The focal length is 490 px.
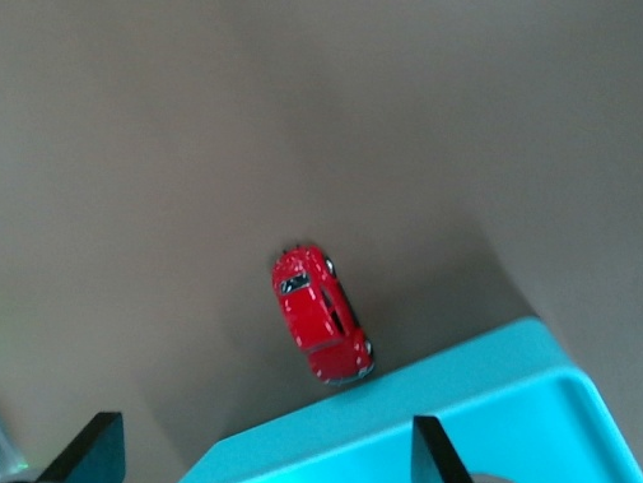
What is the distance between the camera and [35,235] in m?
0.385

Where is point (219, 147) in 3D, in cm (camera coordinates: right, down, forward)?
(-7.0, -6.4, 33.5)

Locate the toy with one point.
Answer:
(321,314)

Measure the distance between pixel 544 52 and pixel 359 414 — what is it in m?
0.236

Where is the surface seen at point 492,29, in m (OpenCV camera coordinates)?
(0.097, -0.121, 0.285)

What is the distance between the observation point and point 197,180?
34.4 cm

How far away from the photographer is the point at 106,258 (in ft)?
1.225

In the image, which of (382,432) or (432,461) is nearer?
(432,461)

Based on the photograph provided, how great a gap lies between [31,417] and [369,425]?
0.323 m

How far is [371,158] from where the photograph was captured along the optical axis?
1.031ft

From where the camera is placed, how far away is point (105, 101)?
349 mm

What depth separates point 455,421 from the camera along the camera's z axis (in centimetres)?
33.6

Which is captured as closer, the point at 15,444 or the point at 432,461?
the point at 432,461

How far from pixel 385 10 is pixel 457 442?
0.284m

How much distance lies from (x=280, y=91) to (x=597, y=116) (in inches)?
7.39

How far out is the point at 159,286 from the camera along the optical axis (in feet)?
1.205

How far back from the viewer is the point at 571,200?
29.3 centimetres

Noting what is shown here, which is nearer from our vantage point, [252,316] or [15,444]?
[252,316]
